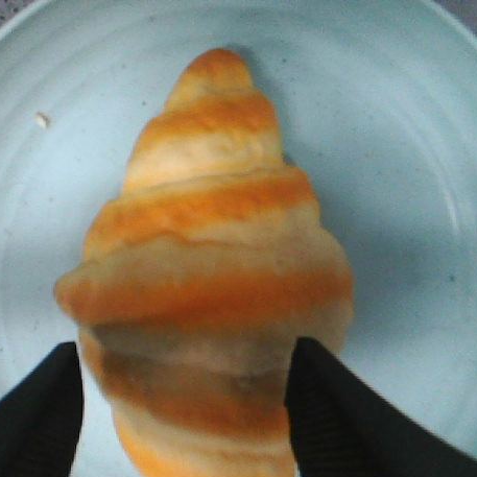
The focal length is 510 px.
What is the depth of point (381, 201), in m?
0.18
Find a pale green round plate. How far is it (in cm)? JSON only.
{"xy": [402, 117], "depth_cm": 17.2}
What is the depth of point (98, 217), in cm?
14.2
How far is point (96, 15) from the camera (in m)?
0.15
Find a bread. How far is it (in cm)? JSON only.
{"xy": [212, 265], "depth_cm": 12.4}
